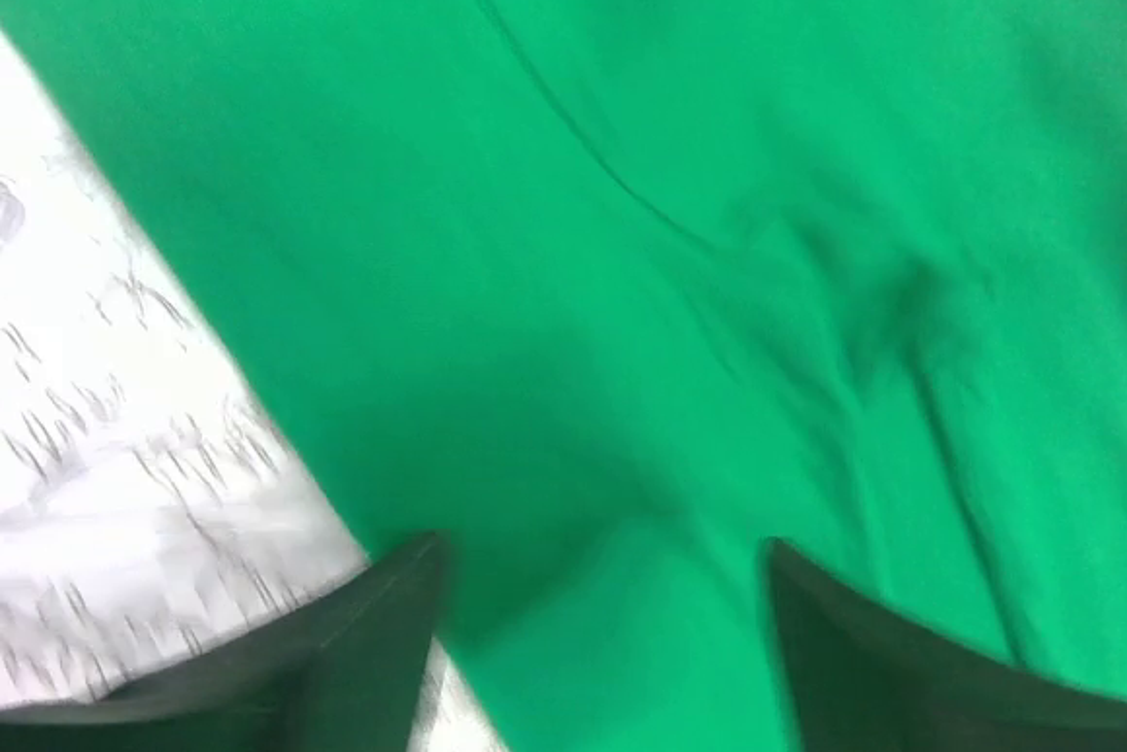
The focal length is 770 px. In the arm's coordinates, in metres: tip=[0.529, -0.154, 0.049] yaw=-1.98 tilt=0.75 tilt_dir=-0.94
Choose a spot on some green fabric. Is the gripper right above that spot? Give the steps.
Green fabric: at (614, 284)
Spot straight below the gripper: (564, 521)
Error right in the image ≈ 0.011 m
Error up in the image ≈ 0.050 m
Image right, in the arm's axes = (cos(yaw), sin(yaw)) = (cos(-1.98), sin(-1.98)) = (-0.398, -0.917)
Image up, in the arm's axes = (-sin(yaw), cos(yaw)) = (0.917, -0.398)
Move = error right * image right + error up * image up = 0.011 * (-0.398, -0.917) + 0.050 * (0.917, -0.398) = (0.041, -0.030) m
Goal = tip + move = (0.529, -0.154) + (0.041, -0.030) = (0.570, -0.184) m
Distance to move = sqrt(0.041^2 + (-0.030)^2) = 0.051 m
Lined up (within 0.02 m)? 0.051 >= 0.02, so no
